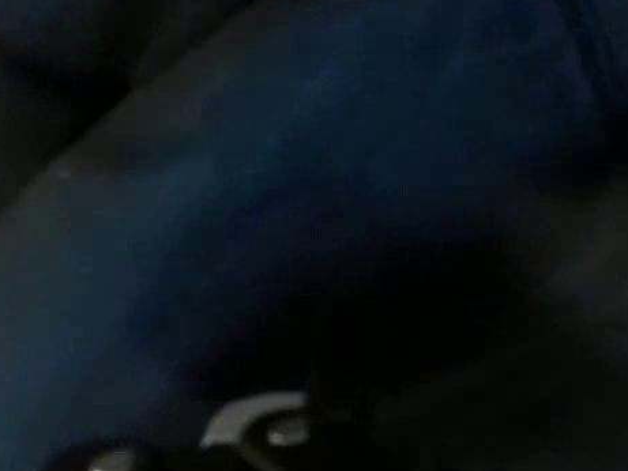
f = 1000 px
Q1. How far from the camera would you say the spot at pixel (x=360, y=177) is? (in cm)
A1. 25.7 centimetres

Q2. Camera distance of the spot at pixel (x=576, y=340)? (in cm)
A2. 23.3 centimetres

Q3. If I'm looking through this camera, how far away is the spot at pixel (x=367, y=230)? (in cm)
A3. 26.1 centimetres

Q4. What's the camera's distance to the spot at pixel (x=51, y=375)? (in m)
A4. 0.234 metres

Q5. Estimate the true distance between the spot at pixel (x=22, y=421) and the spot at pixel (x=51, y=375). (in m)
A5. 0.011 metres

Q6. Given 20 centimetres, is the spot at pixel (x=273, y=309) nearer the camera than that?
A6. No

